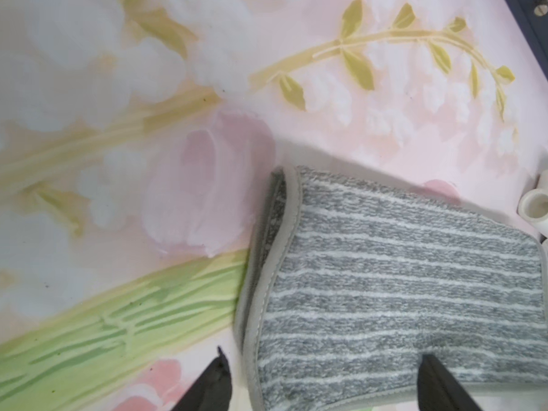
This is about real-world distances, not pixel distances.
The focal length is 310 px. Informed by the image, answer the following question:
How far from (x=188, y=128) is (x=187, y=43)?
1.44 inches

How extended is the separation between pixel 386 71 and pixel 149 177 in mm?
155

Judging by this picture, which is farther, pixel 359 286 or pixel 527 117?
pixel 527 117

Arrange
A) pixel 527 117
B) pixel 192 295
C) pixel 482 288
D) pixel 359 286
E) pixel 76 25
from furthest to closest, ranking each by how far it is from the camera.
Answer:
pixel 527 117, pixel 482 288, pixel 359 286, pixel 192 295, pixel 76 25

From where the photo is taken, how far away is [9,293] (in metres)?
0.141

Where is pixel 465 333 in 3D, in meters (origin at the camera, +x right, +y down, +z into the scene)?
(0.156, 0.098, 0.227)

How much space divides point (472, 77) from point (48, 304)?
0.301 metres

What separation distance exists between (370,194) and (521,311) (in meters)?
0.208

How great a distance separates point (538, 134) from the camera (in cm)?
27.5

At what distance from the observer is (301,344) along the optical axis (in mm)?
177

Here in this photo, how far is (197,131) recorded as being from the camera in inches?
6.18

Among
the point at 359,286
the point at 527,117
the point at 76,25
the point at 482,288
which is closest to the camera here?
the point at 76,25

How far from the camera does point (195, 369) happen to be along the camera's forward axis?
0.566ft

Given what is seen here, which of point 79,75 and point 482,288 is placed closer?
point 79,75

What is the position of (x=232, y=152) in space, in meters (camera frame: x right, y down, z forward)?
(-0.020, -0.026, 0.164)

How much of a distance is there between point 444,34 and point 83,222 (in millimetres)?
251

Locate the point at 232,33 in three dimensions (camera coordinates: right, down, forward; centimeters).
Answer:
(-2.0, -8.0, 15.7)

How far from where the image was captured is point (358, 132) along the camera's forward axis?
0.191m

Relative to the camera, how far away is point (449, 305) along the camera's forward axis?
0.219 metres

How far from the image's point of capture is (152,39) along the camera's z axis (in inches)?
5.72

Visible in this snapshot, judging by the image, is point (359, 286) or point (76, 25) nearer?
point (76, 25)

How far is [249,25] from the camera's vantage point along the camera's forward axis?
6.26 inches

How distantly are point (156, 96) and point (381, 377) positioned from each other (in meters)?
0.206
